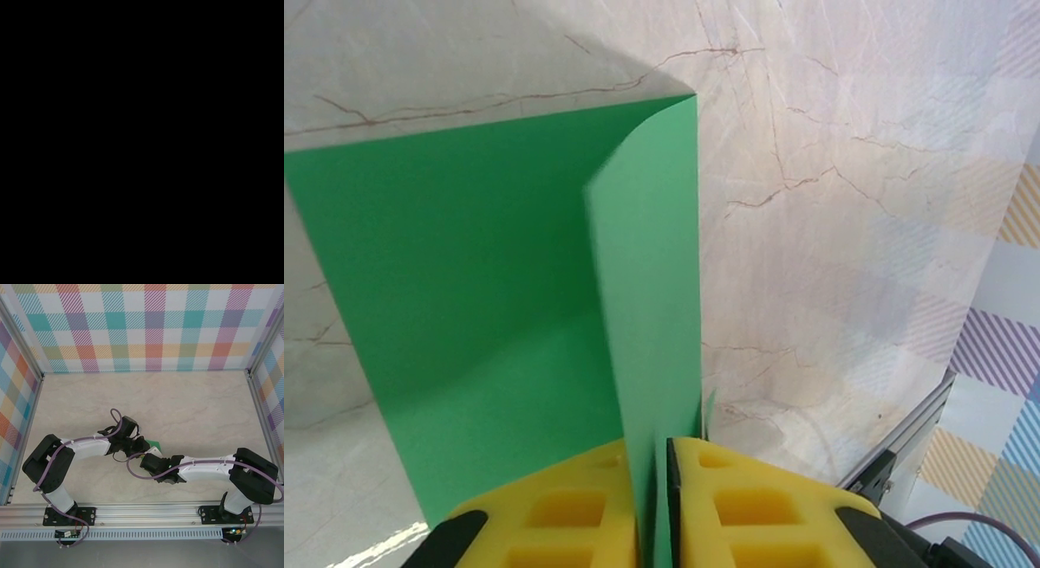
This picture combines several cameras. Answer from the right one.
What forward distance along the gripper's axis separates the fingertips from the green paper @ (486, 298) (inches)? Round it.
1 inch
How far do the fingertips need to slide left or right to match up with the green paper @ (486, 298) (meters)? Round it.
0.04 meters to the left
